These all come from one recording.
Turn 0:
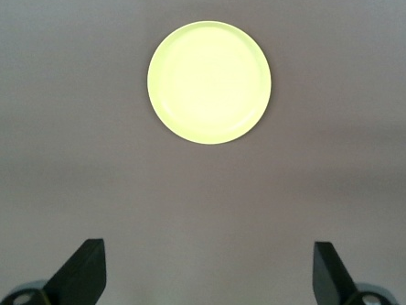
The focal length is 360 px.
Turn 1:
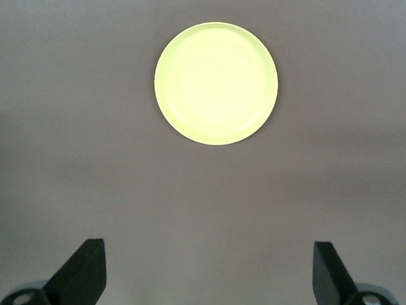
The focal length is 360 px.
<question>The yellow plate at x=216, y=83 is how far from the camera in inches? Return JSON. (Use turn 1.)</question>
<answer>{"value_in": 21.5}</answer>
